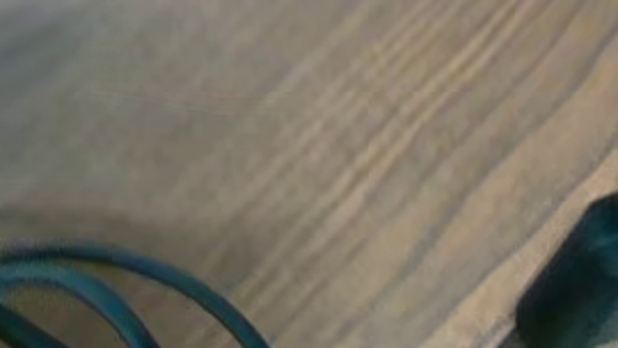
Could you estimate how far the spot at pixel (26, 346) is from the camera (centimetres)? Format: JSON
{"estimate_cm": 22.5}

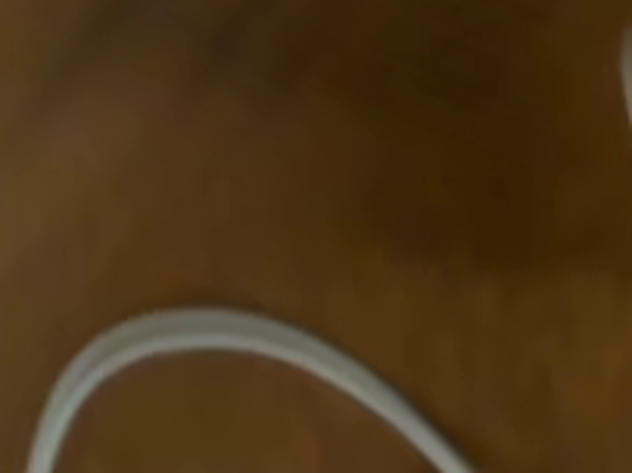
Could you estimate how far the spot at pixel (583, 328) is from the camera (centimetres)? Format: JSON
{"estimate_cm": 19.4}

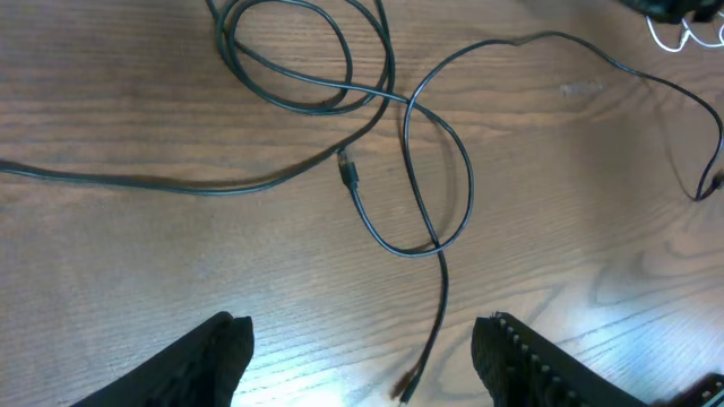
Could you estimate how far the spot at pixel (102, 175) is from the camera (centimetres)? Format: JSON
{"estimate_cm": 25.4}

